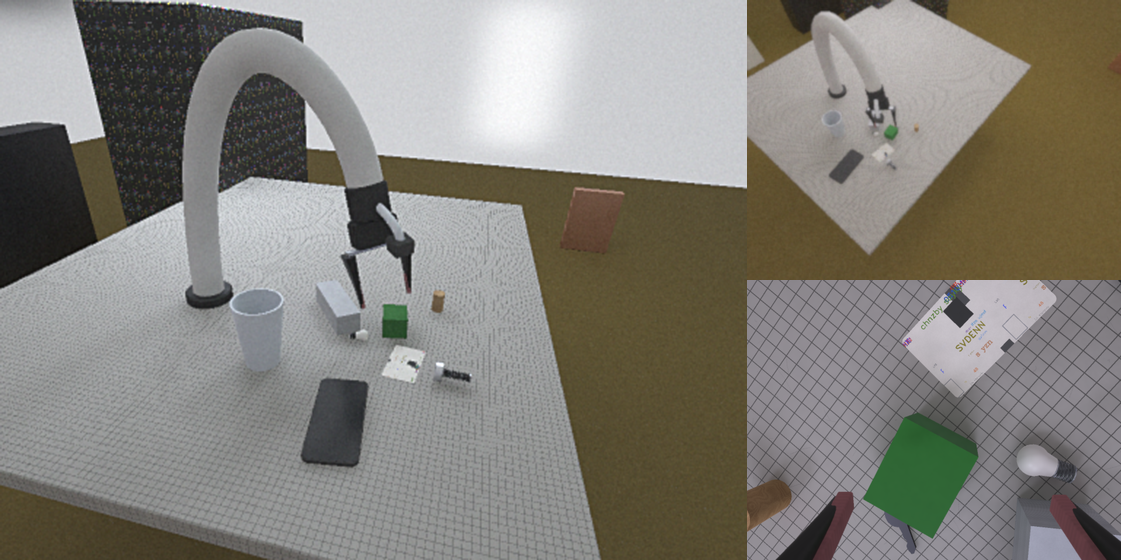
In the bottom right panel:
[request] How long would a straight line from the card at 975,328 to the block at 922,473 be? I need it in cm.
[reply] I get 9.7 cm.
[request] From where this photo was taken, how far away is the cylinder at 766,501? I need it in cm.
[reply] Roughly 17.7 cm from the viewpoint.
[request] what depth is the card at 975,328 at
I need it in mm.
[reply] Looks like 172 mm.
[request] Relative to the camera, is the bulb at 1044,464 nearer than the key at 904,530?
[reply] Yep
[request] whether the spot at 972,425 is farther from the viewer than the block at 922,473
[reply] Yep
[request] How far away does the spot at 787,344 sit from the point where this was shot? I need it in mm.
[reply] Roughly 190 mm.
